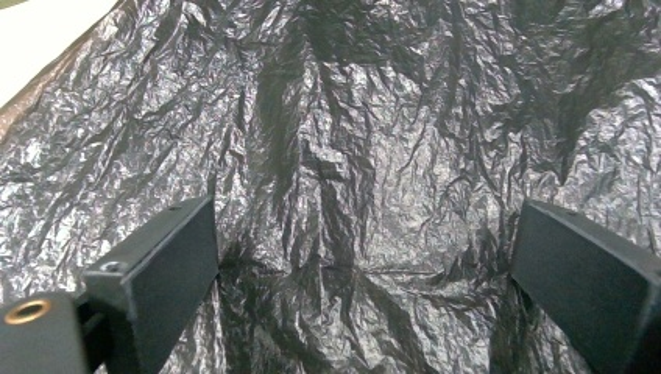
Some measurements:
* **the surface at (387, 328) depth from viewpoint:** 0.107 m
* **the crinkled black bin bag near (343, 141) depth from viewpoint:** 0.130 m
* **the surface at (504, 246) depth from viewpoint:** 0.098 m
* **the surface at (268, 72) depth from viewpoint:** 0.142 m
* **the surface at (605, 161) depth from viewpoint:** 0.122 m
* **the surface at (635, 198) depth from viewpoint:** 0.112 m
